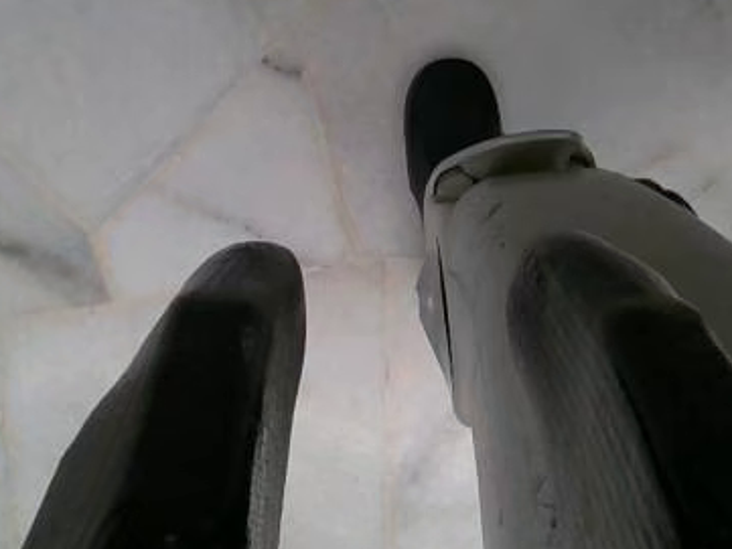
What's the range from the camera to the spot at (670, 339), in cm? 7.2cm
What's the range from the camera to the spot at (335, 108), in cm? 62.3cm
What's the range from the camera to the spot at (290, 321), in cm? 9.9cm
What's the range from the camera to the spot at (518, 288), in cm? 10.1cm
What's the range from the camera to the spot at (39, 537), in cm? 7.4cm
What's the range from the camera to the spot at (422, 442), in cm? 68.4cm
